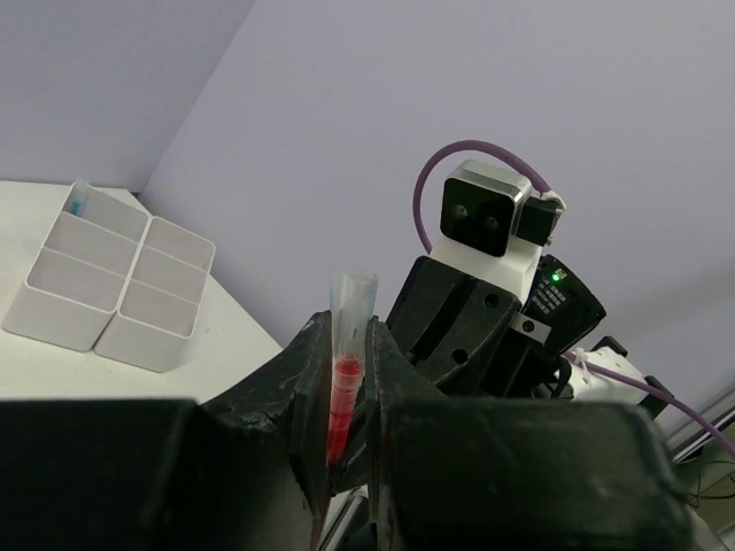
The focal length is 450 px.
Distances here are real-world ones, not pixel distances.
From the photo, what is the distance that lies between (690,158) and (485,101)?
298 mm

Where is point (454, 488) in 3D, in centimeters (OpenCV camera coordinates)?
(0.6, 1.4, 3.0)

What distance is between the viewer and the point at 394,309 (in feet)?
0.79

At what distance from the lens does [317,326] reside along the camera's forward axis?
13.4 centimetres

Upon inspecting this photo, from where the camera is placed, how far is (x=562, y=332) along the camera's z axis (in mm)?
291

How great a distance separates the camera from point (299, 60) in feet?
2.59

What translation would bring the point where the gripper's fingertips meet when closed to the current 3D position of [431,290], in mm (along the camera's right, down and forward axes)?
(38, -11, 80)

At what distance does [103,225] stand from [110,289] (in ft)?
0.36

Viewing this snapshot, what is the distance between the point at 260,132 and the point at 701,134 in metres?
0.70

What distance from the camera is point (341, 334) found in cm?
14.6

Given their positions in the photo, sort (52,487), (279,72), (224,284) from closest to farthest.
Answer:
(52,487)
(279,72)
(224,284)

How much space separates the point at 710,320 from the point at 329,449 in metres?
0.70

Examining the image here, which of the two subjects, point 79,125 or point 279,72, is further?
point 279,72

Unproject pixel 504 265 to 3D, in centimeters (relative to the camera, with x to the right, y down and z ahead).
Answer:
(7.2, -0.7, 23.8)

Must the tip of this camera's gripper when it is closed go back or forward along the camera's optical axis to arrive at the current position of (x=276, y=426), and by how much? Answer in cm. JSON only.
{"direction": "back", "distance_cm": 8.8}

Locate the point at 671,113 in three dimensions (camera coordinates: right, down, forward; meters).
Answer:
(0.422, -0.231, 0.619)

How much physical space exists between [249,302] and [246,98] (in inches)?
15.19

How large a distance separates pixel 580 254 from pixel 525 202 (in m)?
0.52

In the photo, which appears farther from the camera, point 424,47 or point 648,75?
point 424,47

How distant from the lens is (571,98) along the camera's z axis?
2.163ft

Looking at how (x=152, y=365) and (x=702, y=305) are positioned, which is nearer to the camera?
(x=152, y=365)

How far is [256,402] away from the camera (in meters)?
0.08

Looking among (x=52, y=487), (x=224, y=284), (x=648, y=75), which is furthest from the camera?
(x=224, y=284)

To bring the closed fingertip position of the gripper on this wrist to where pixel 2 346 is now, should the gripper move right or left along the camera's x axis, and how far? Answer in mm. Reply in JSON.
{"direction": "left", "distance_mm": 386}

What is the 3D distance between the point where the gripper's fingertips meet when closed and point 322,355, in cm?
4.0

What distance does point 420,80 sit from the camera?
0.73 metres

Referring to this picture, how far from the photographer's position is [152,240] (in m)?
0.61
